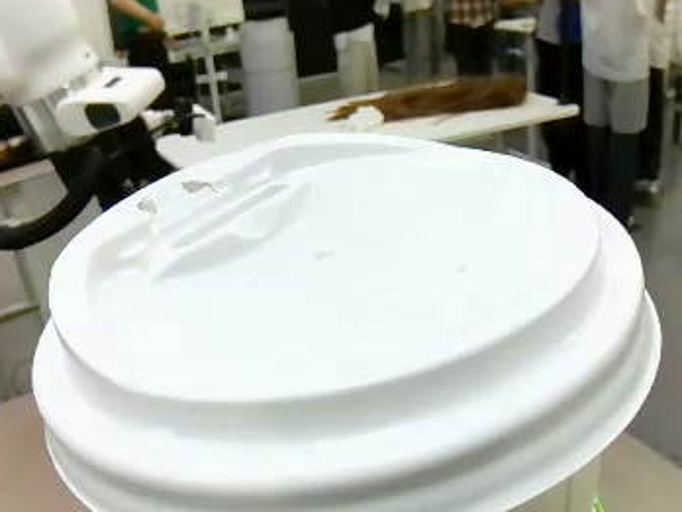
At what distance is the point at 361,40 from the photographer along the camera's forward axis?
4458 millimetres

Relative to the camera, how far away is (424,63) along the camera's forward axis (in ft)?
18.101

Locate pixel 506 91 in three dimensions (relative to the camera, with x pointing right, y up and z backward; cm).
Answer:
(51.1, 51.4, -214.0)

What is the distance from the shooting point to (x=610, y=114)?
3.308m

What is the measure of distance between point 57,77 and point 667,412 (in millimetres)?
2127

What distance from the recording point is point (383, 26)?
17.376ft

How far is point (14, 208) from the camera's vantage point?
1.973 m

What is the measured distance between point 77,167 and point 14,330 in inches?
101.85

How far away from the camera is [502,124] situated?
6.329ft

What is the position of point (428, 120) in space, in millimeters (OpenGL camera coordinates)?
(246, 384, -1991)

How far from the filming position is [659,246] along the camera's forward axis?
126.97 inches

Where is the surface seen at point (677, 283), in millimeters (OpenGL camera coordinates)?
(1464, -102, -2881)

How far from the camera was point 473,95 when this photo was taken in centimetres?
209.9

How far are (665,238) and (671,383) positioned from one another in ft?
4.036

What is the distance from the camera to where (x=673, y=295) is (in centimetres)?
278.1

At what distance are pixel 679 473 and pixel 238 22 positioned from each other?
4411 mm
